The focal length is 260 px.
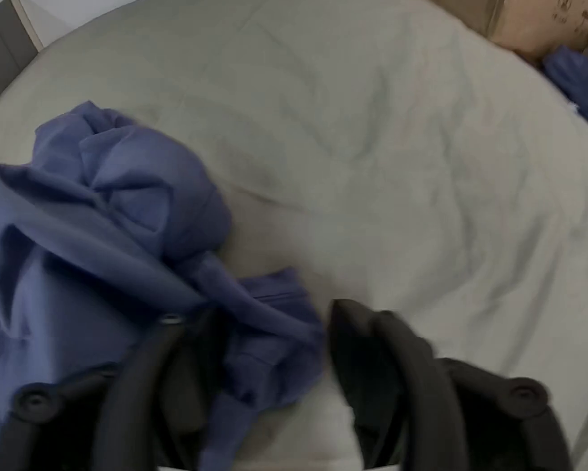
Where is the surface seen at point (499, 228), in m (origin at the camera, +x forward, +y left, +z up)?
(0.129, -0.130, -0.001)

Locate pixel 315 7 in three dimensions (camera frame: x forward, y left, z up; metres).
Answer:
(0.281, -0.038, 0.342)

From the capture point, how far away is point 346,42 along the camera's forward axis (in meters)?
0.223

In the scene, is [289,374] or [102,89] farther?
[102,89]

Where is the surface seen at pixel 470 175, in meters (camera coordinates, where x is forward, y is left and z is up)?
(0.145, -0.121, 0.036)

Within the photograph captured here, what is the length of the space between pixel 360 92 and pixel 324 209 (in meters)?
0.116

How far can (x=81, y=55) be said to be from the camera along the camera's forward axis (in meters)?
0.307

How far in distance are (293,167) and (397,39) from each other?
0.236 m

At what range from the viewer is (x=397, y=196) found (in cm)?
14.2

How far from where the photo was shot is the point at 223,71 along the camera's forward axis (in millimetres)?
206

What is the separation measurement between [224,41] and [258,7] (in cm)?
14.0

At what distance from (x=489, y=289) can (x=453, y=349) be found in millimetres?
40

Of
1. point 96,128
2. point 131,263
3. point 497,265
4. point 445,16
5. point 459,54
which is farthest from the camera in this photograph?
point 445,16

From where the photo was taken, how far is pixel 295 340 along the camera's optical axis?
111mm

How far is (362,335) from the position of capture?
0.277 feet

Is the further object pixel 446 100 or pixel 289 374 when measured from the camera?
pixel 446 100

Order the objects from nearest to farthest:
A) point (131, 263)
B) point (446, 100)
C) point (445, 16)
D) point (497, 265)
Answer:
point (131, 263)
point (497, 265)
point (446, 100)
point (445, 16)

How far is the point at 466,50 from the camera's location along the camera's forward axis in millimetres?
225

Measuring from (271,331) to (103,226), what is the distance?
9.8cm

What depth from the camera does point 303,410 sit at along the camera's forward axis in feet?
0.334

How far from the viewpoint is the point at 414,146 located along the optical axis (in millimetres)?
157

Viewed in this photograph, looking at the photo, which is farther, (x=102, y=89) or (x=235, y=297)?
(x=102, y=89)

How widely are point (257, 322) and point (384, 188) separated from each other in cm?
10.2
